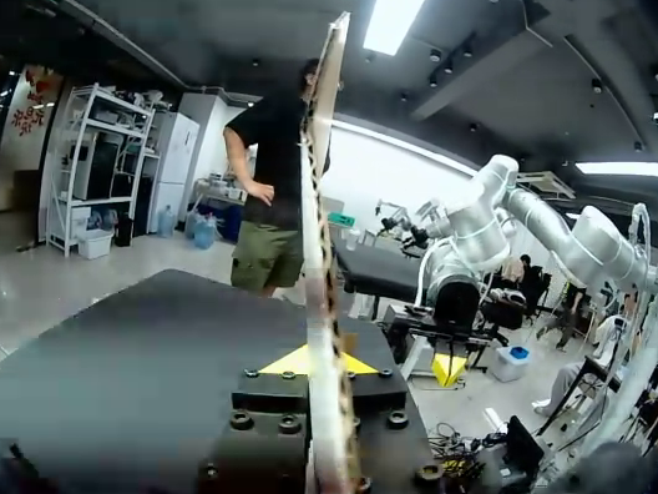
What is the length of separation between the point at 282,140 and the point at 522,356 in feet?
9.100

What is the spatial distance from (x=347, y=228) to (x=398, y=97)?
2.654m

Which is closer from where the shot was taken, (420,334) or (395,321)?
(420,334)

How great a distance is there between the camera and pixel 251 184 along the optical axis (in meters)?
1.078

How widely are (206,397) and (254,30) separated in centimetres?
411.9

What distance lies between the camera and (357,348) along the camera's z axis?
0.589 meters

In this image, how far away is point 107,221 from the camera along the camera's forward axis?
2318 millimetres

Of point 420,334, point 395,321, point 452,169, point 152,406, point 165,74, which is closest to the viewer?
point 152,406

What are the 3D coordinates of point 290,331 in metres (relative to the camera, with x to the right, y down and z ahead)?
(-0.088, 0.197, 0.589)

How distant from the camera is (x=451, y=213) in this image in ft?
1.553

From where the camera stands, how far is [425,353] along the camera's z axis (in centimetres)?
170.1

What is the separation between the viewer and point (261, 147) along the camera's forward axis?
1.163 m

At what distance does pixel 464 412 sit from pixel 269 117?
2174 mm

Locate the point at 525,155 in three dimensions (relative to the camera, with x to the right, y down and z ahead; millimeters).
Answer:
(4304, -2013, 4319)

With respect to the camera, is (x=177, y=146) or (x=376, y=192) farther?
(x=376, y=192)

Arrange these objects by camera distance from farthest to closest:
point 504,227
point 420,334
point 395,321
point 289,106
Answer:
point 395,321 > point 504,227 > point 289,106 > point 420,334

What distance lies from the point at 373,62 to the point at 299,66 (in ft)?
4.318

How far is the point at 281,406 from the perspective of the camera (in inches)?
2.81

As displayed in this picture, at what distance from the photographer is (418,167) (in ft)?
16.319

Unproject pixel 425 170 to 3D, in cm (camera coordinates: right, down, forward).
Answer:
(198.4, -157.3, 498.9)

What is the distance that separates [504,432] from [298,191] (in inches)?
79.08

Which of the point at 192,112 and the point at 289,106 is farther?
the point at 192,112

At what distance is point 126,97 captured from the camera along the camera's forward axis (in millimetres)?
2091
